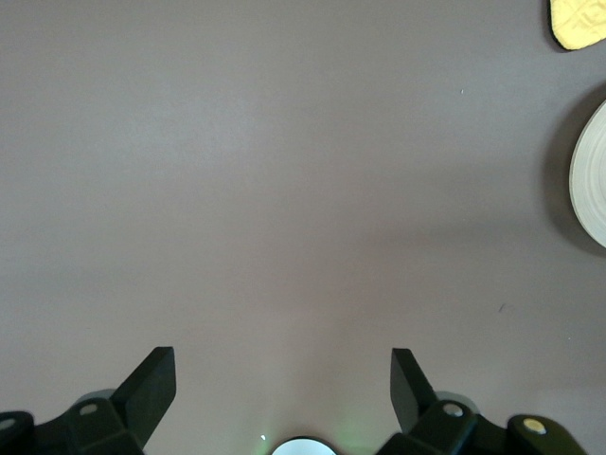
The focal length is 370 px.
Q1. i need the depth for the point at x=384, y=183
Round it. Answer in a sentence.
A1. It's 24 inches away.

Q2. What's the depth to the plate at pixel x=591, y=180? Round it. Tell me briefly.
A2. Somewhere near 23 inches.

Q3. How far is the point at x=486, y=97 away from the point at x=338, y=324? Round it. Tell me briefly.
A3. Just about 18 inches.

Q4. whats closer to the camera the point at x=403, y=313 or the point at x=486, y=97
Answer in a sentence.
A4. That's the point at x=486, y=97.

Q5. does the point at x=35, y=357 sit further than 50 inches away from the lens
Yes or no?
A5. No.

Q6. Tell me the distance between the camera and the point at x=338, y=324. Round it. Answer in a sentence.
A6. That's 27 inches.

